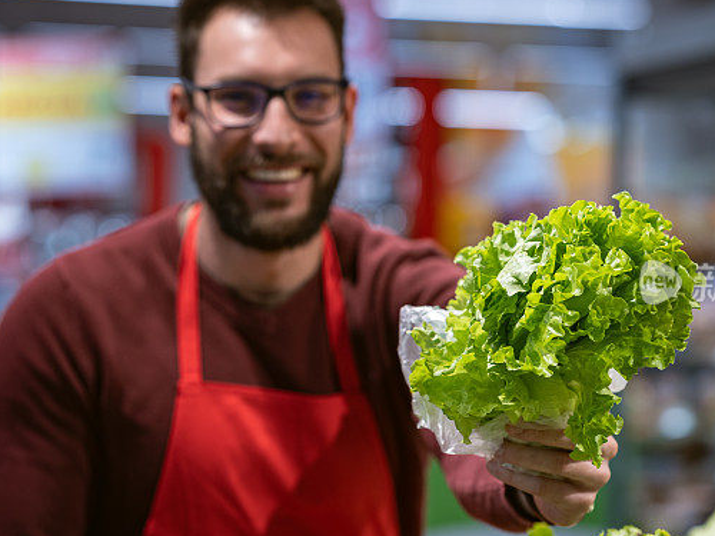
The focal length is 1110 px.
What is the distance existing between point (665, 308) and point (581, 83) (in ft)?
47.3

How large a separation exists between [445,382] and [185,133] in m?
0.96

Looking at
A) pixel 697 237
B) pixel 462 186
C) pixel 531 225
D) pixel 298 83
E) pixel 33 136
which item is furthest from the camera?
pixel 462 186

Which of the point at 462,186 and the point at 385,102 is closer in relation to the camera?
the point at 385,102

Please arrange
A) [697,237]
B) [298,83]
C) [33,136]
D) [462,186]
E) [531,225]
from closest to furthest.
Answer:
[531,225]
[298,83]
[697,237]
[33,136]
[462,186]

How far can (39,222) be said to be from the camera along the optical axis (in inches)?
253

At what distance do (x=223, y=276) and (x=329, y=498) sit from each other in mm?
449

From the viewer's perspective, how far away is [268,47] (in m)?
1.87

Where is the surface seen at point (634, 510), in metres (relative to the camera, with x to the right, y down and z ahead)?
(1.29, 1.13, 5.14)

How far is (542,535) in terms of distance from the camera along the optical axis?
126 cm

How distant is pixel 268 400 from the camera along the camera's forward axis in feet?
6.56

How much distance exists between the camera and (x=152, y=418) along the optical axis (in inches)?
75.8

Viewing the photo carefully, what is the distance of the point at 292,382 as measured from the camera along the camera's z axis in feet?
6.69

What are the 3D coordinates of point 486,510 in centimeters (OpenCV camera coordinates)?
(20, 38, 172)

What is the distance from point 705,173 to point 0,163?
4.06 meters

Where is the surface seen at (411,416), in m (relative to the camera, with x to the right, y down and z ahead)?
(0.10, 0.28, 2.07)

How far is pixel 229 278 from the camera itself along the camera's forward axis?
6.74 feet

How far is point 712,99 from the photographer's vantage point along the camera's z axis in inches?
213

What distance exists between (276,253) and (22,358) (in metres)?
0.47

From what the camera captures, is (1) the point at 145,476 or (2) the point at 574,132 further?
(2) the point at 574,132

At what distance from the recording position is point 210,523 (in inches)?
75.9

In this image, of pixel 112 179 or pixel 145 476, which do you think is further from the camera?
pixel 112 179

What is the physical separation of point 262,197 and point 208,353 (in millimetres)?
318
